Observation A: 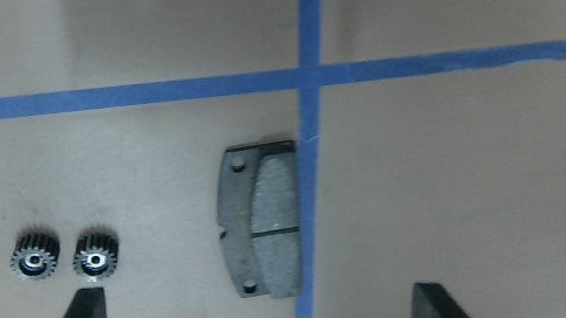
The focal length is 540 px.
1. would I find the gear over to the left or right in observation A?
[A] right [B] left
B
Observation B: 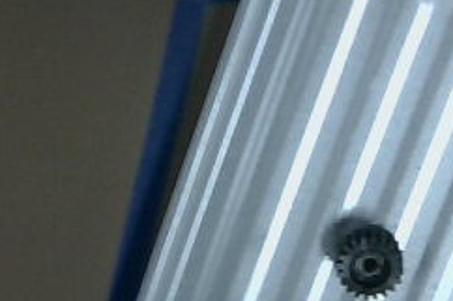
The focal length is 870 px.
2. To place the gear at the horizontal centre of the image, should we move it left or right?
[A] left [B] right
A
